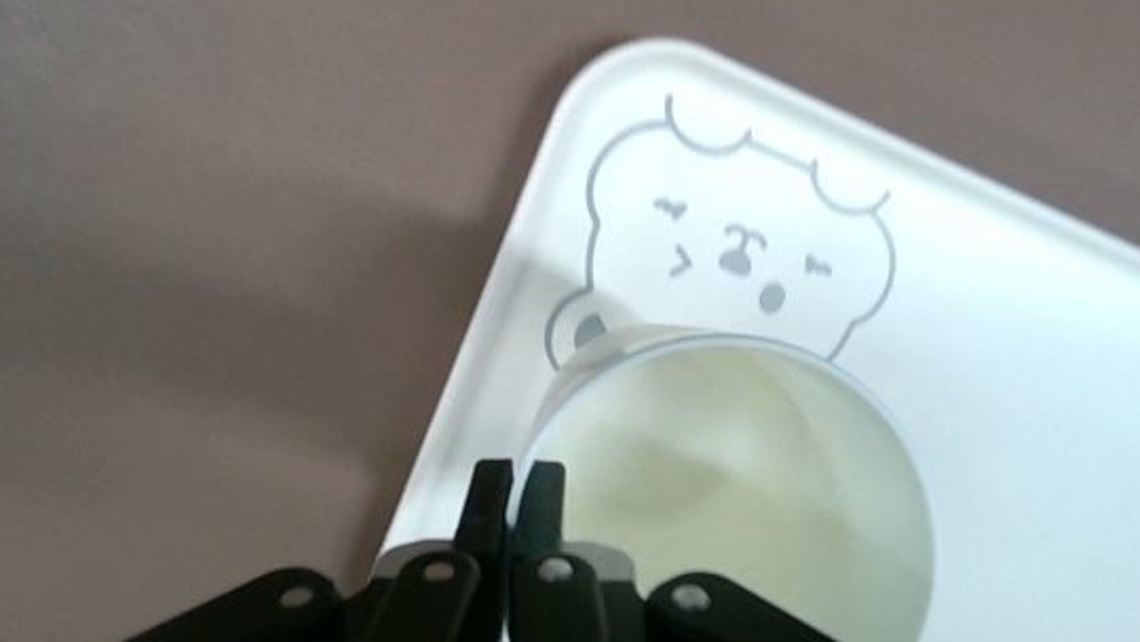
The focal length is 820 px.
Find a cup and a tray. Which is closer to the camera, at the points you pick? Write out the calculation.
Cup: pixel (733, 457), depth: about 20.7 cm
Tray: pixel (1052, 366), depth: about 27.0 cm
Comparison: 20.7 < 27.0
Closer: cup
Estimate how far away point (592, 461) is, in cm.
22.4
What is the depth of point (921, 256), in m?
0.26
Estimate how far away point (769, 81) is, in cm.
24.4
